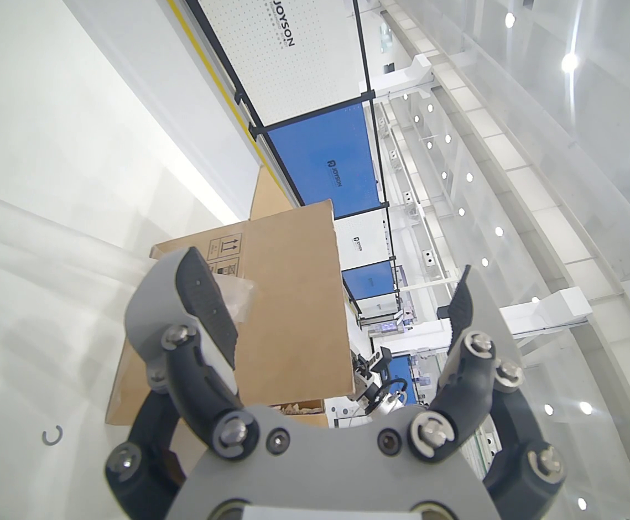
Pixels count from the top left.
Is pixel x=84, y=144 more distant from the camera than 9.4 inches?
Yes.
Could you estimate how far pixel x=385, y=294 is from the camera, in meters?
Roughly 5.130 meters.
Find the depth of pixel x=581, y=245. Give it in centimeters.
398.6 centimeters or so.
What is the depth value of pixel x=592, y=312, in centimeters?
Roughly 367.8 centimeters.
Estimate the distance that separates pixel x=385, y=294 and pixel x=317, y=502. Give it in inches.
Roughly 208.9 inches in a straight line.
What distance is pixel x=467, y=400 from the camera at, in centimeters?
I'd estimate 6.6 centimeters.
